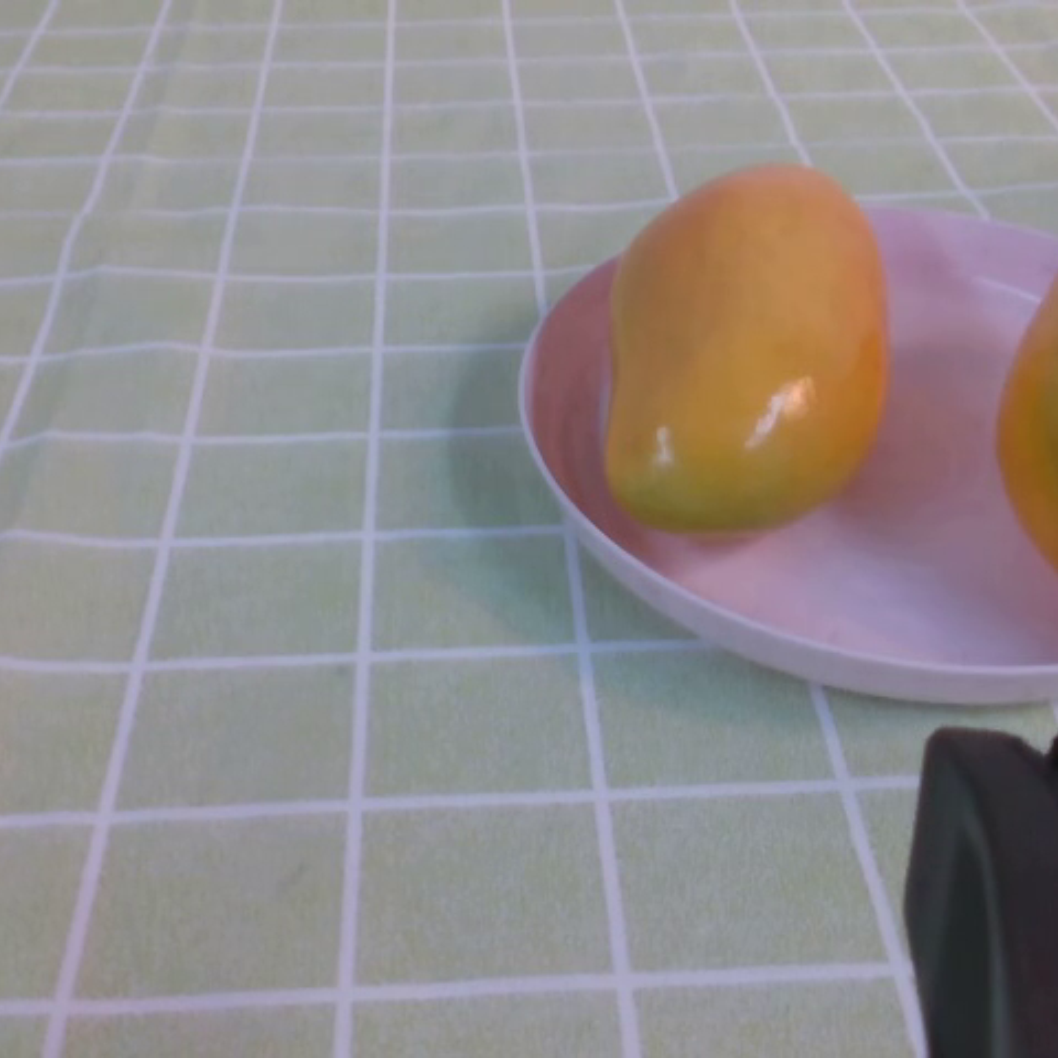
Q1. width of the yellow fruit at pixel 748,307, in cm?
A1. Looks like 6.1 cm.

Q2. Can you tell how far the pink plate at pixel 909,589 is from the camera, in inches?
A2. 11.7 in.

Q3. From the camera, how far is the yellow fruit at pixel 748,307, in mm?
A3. I'd estimate 284 mm.

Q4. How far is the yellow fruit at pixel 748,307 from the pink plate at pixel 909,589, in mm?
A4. It's about 73 mm.

